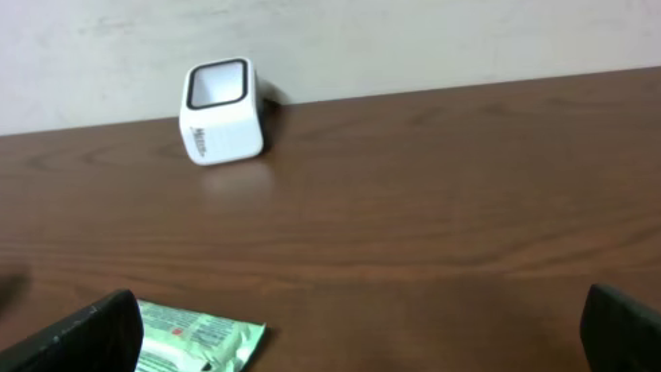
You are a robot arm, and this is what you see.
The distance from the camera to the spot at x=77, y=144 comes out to 25.0 inches.
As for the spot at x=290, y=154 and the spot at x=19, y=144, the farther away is the spot at x=19, y=144.
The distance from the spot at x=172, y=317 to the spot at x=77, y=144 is 17.6 inches.
